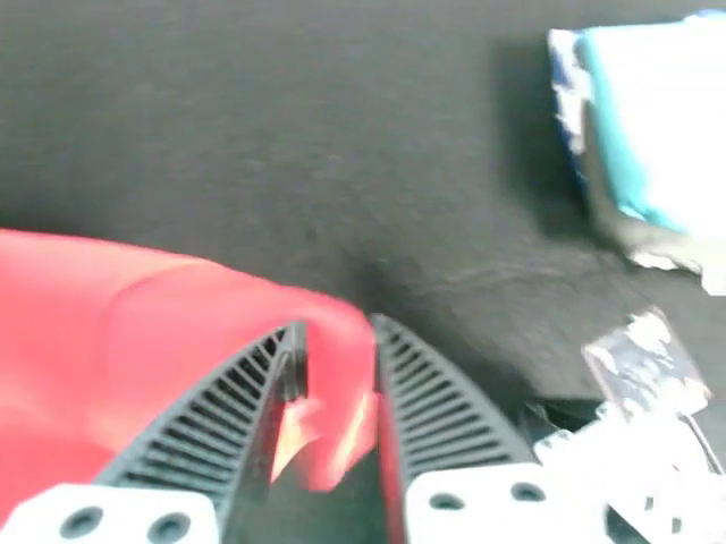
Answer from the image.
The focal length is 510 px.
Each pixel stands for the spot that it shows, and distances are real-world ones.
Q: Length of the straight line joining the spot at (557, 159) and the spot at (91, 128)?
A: 13.3 in
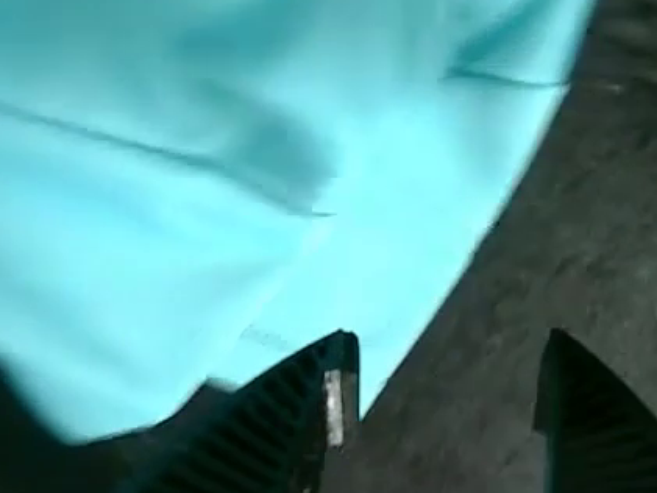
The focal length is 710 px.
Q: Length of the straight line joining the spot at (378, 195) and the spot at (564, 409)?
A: 2.8 in
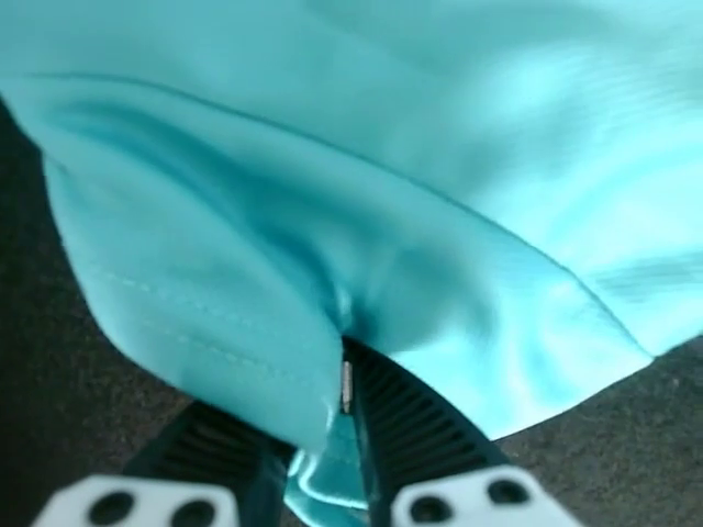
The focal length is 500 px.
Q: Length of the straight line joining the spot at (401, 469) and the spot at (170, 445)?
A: 1.6 in
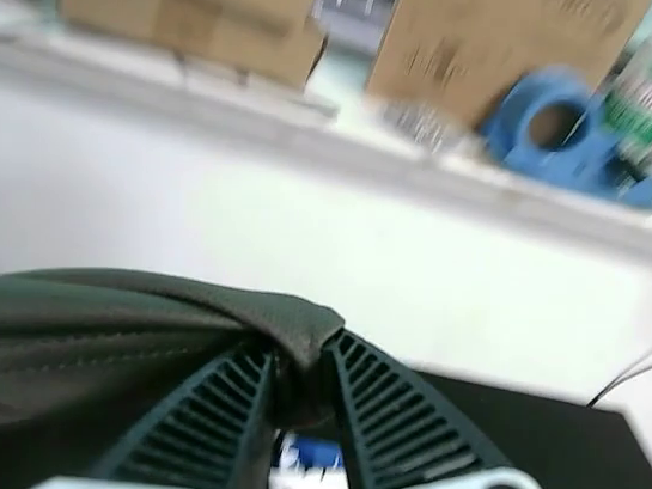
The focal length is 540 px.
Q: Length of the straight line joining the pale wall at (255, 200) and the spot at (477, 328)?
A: 11.1 in
